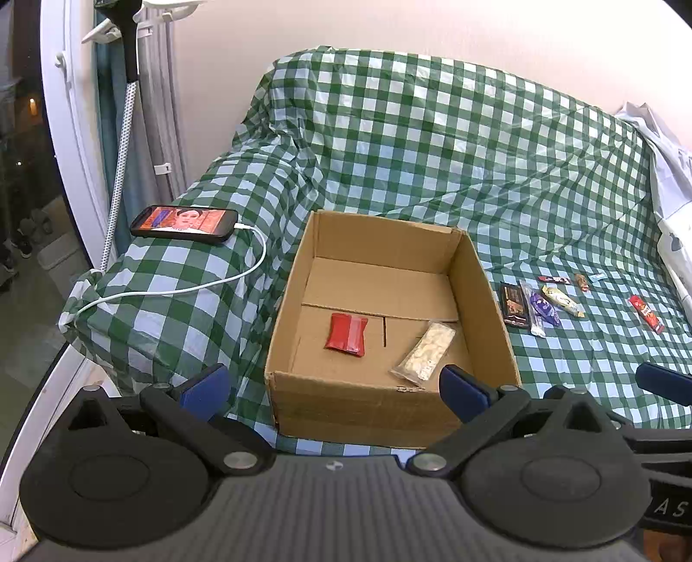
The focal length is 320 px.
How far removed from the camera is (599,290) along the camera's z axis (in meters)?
0.626

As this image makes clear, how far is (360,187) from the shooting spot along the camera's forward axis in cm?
77.9

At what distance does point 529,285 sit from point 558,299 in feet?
0.250

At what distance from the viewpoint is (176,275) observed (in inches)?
14.03

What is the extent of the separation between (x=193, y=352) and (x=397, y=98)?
2.331ft

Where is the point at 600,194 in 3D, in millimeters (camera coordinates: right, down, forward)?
(780, -281, 685)

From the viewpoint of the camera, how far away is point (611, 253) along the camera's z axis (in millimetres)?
720

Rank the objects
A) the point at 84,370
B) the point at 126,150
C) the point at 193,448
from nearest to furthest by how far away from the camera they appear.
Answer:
the point at 193,448 < the point at 126,150 < the point at 84,370

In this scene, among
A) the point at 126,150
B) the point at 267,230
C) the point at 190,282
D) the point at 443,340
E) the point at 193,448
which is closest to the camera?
the point at 193,448

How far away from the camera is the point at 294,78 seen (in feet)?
2.194

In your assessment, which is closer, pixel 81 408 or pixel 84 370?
pixel 81 408

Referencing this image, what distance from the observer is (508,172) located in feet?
2.302

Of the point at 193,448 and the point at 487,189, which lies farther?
the point at 487,189

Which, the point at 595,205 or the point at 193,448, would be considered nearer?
the point at 193,448

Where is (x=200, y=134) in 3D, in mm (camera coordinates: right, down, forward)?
(-471, -536, 954)

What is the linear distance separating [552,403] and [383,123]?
771mm

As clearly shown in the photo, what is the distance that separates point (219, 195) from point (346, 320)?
29.5cm

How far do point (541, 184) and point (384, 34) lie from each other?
0.603 metres

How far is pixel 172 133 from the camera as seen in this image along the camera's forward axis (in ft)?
2.871

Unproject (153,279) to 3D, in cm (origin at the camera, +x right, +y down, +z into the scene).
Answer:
(-21.8, -1.1, 33.9)

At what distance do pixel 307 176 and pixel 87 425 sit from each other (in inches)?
28.88

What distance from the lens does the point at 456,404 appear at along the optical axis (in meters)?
0.118

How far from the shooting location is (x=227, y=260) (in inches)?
16.52
